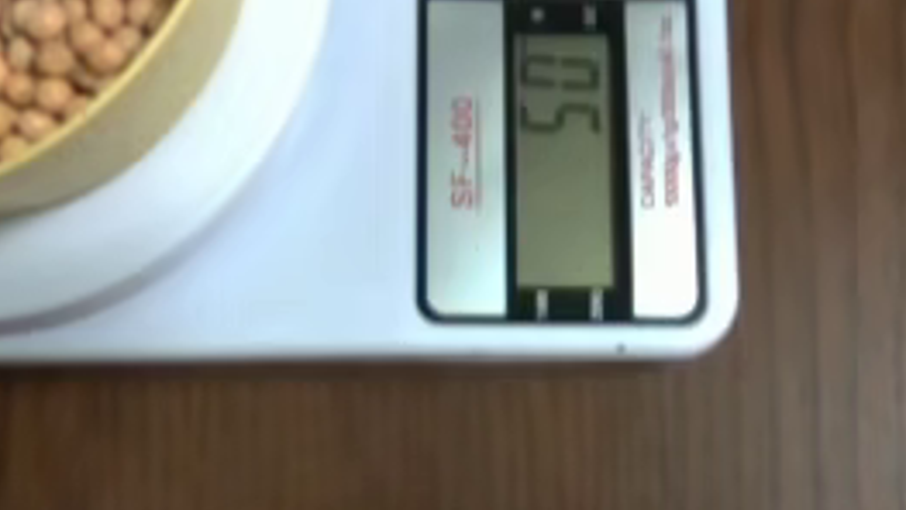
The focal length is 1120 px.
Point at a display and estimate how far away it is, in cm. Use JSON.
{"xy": [566, 132], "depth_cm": 21.7}
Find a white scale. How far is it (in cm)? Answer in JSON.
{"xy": [428, 191], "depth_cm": 21.6}
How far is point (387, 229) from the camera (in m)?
0.21
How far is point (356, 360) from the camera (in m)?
0.22
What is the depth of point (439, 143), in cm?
21.7
